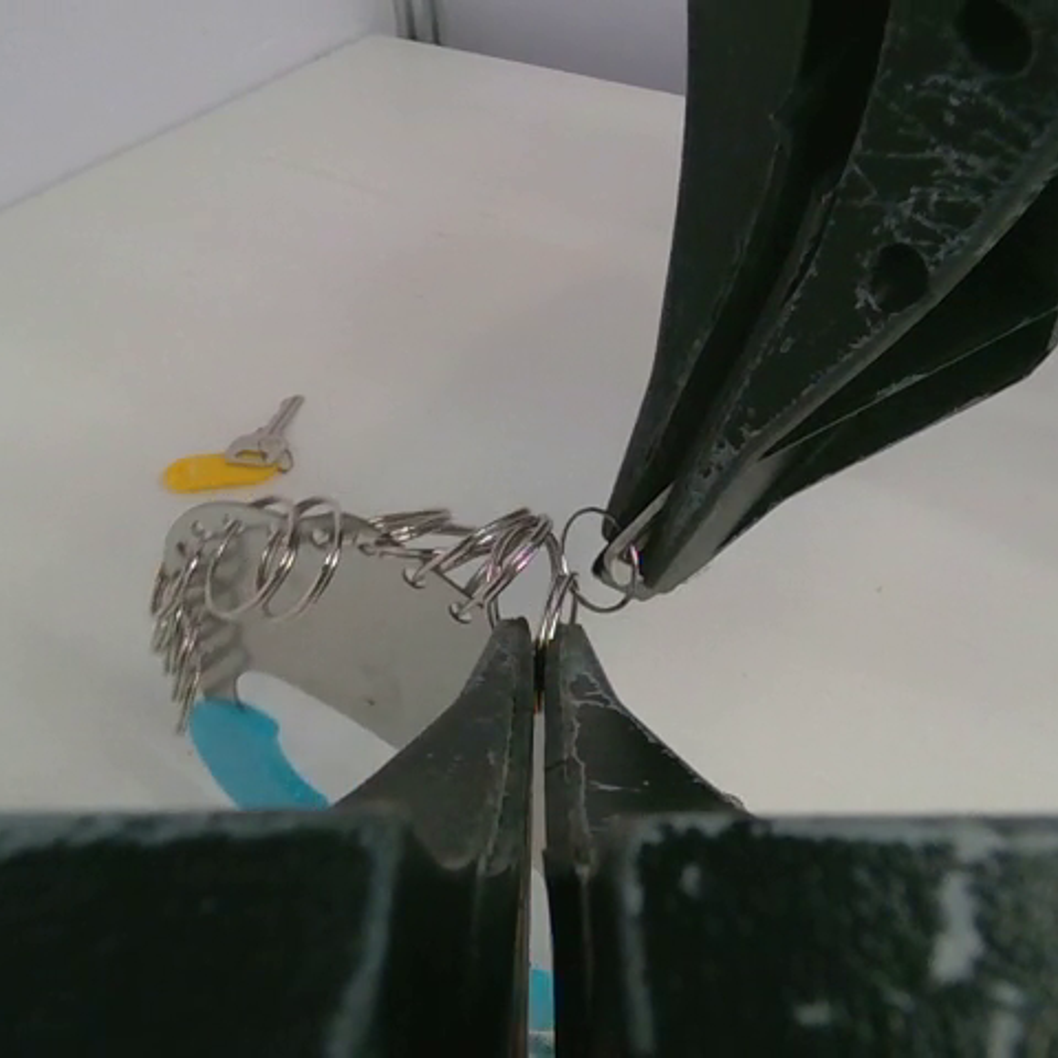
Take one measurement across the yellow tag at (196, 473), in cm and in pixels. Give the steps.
True size ≈ 3.8 cm
Edges: (163, 477), (255, 466)
Apparent size = √((255 - 163)² + (477 - 466)²) = 93 px
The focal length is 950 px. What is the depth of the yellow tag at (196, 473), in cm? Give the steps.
Depth = focal length · true size / apparent size = 950 · 3.8 / 93 = 38.8 cm
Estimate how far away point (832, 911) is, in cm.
3.2
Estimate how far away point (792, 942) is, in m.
0.031
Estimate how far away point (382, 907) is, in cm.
3.4
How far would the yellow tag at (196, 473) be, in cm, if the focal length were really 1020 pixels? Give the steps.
Depth = focal length · true size / apparent size = 1020 · 3.8 / 93 = 41.7 cm
